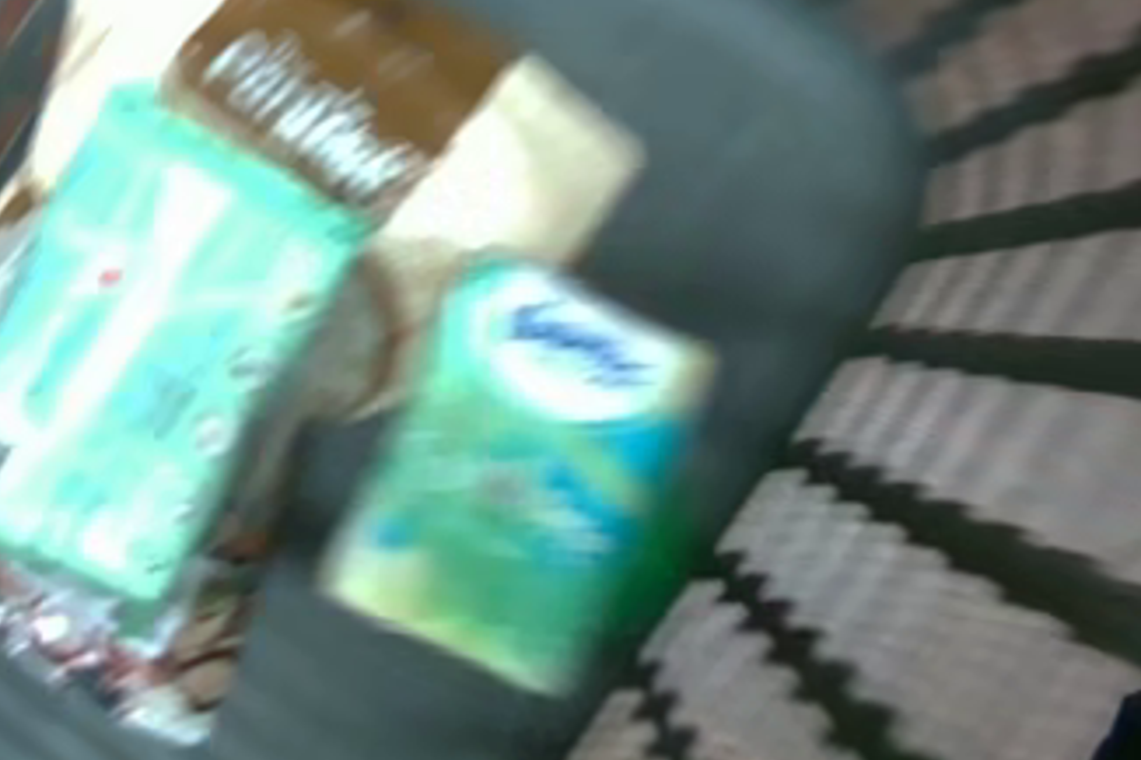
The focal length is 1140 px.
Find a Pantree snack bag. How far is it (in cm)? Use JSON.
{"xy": [236, 12], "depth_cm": 29.4}
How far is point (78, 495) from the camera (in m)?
0.287
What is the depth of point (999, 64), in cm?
26.2
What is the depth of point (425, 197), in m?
0.304
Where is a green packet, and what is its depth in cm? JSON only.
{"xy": [190, 257], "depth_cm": 28.5}
